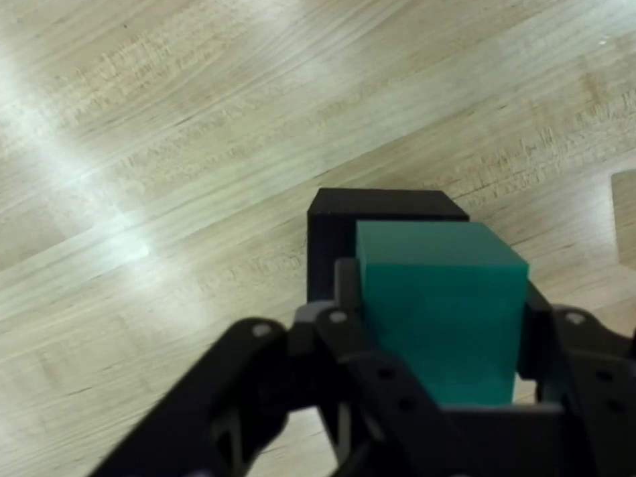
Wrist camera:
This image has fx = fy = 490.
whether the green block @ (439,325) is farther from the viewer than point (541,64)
no
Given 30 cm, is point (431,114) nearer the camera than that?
yes
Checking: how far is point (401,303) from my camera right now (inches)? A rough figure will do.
about 5 in
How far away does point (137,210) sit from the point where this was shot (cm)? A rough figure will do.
about 28 cm
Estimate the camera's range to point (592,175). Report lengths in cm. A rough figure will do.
about 25 cm
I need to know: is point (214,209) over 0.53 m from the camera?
no
